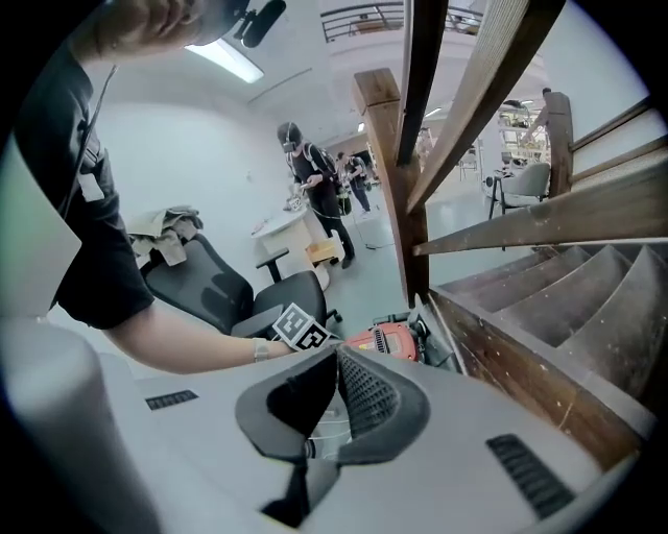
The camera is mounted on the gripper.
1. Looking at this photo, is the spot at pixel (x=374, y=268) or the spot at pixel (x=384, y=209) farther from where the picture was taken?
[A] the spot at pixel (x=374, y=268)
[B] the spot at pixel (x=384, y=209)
[B]
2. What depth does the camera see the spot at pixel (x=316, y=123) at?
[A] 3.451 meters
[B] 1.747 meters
[A]
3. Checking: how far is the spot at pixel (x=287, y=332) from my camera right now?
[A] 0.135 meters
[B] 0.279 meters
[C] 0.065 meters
[B]
